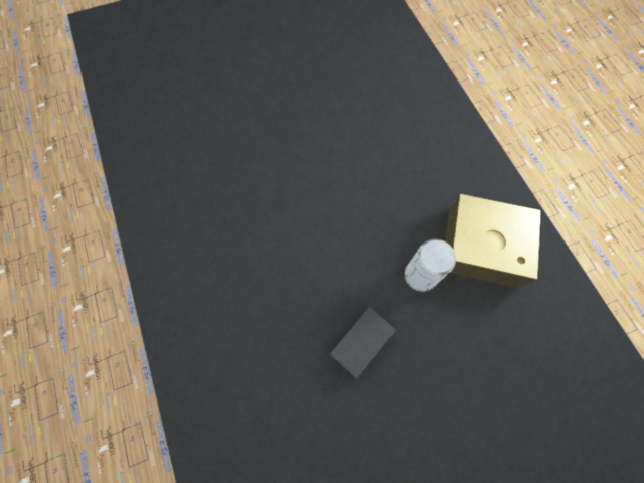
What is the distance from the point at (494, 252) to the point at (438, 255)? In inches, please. 5.3
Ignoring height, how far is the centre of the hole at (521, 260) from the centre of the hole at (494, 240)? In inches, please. 2.3
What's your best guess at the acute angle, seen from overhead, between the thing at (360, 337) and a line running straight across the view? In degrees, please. 48
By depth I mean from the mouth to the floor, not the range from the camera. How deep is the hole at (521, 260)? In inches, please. 0.4
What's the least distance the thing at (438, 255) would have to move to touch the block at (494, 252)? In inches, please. 0.4
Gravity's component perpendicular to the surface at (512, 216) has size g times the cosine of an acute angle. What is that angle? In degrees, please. 0
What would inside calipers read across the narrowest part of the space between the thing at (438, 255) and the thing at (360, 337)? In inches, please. 3.6
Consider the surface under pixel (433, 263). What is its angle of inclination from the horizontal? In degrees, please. 0
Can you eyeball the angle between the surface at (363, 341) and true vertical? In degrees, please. 90
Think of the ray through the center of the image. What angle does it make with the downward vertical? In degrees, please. 21
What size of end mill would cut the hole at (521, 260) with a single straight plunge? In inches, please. 0.6
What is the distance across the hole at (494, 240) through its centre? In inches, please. 1.7
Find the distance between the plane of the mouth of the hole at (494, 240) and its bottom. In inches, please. 0.2
